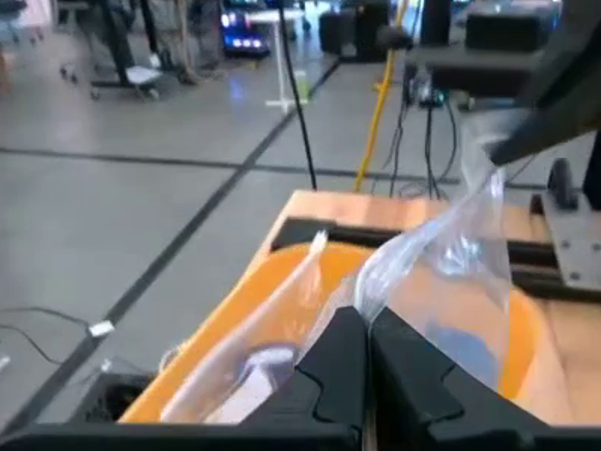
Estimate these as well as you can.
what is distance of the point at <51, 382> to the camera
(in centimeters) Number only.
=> 169.1
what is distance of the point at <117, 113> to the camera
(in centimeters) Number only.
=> 396.1
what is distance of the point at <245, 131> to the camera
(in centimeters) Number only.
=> 344.9
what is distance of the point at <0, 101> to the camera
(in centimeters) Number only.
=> 447.9
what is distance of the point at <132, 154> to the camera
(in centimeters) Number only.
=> 329.6
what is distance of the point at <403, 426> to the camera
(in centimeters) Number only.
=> 6.8
